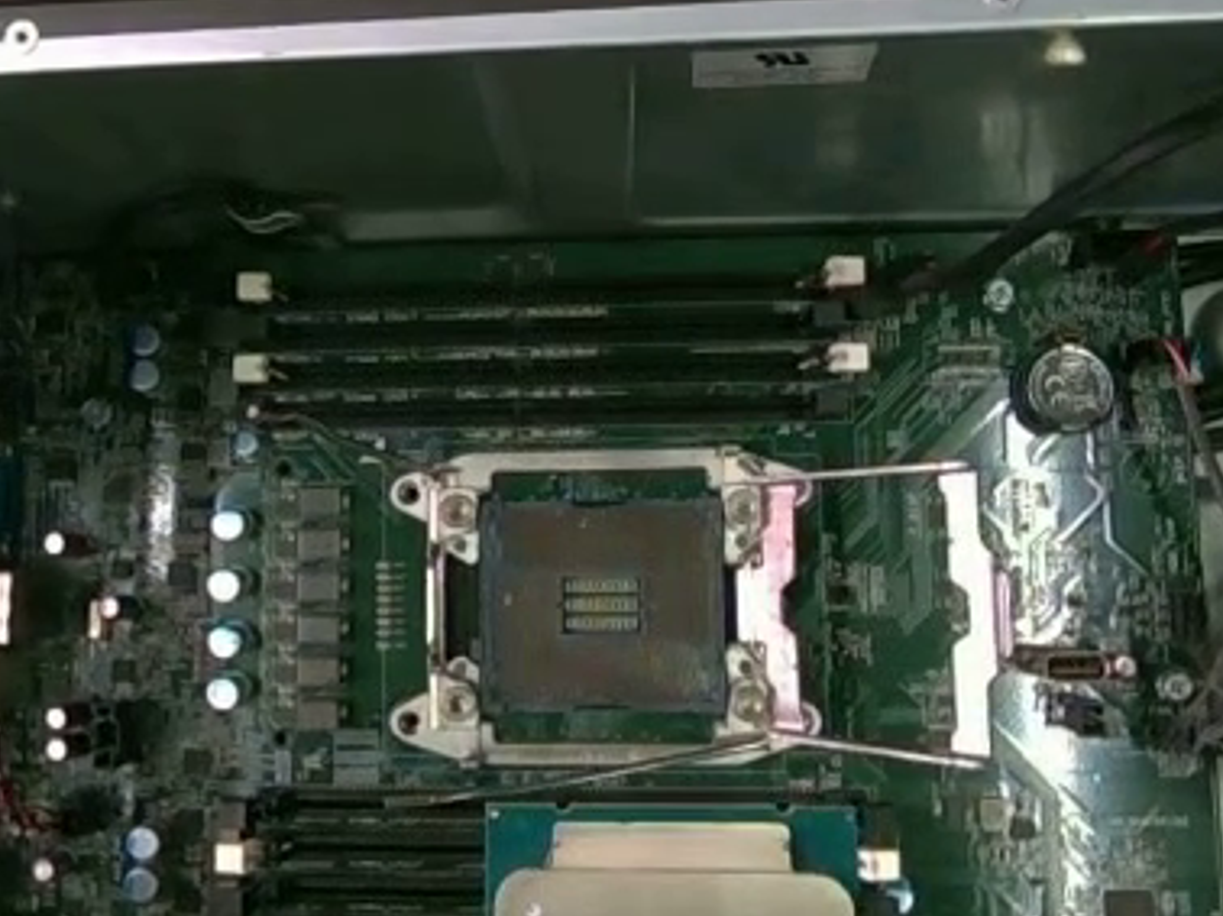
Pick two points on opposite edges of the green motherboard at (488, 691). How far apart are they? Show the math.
Physical span ≈ 28.3 cm
Endpoints: (27, 691), (1189, 691)
Span in the image = 1189 - 27 = 1162 px
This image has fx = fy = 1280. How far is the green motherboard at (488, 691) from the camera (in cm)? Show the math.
Distance = focal length × physical span / span in the image = 1280 × 28.3 / 1162 = 31.2 cm
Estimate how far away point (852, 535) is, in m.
0.31
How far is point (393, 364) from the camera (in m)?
0.32
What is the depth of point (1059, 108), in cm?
22.4
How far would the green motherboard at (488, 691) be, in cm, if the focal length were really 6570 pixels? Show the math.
Distance = focal length × physical span / span in the image = 6570 × 28.3 / 1162 = 160.0 cm
